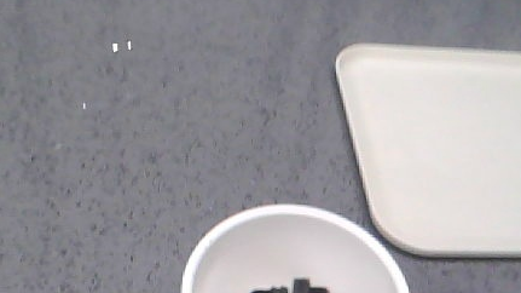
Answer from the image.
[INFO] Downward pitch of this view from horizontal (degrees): 44
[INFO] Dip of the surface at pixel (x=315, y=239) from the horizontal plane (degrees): 81
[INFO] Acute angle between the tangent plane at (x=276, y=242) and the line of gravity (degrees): 7
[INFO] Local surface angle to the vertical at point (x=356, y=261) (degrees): 10
